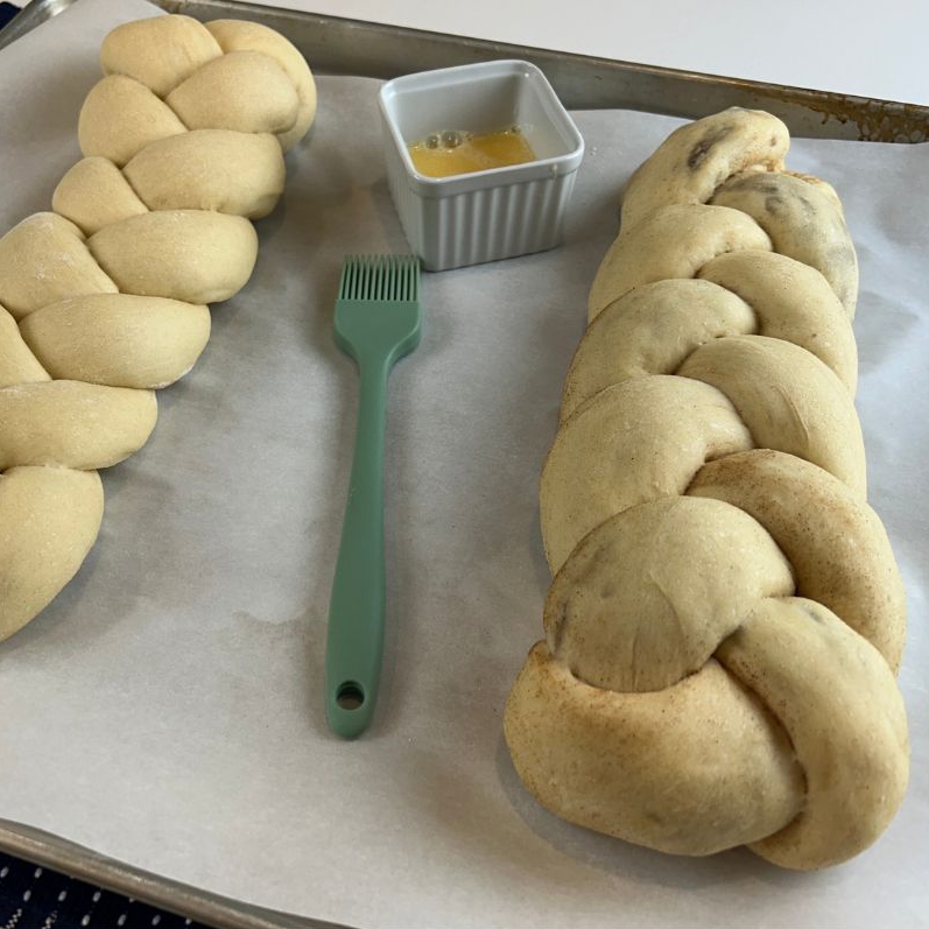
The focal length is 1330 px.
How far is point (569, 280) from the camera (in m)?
0.574
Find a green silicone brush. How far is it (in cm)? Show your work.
Location: (360, 553)
Edge pixels: (346, 734), (381, 255)
Span in the image = sqrt((381 - 346)^2 + (734 - 255)^2) = 480 px
True span: about 18.1 cm
Depth = focal length * true span / span in the image = 1330 * 18.1 / 480 = 50.2 cm
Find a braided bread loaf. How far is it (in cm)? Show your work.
Location: (715, 528)
Edge pixels: (715, 849), (720, 114)
Span in the image = sqrt((720 - 715)^2 + (849 - 114)^2) = 735 px
True span: about 22.9 cm
Depth = focal length * true span / span in the image = 1330 * 22.9 / 735 = 41.4 cm
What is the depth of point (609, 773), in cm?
39.7
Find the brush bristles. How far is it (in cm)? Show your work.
Location: (379, 278)
Edge pixels: (342, 280), (417, 276)
Span in the image = sqrt((417 - 342)^2 + (280 - 276)^2) = 75 px
True span: about 3.3 cm
Depth = focal length * true span / span in the image = 1330 * 3.3 / 75 = 58.5 cm
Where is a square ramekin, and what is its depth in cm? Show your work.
Location: (486, 194)
Edge pixels: (467, 65), (491, 261)
Span in the image = sqrt((491 - 467)^2 + (261 - 65)^2) = 197 px
True span: about 8.5 cm
Depth = focal length * true span / span in the image = 1330 * 8.5 / 197 = 57.4 cm
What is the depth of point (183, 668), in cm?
46.4
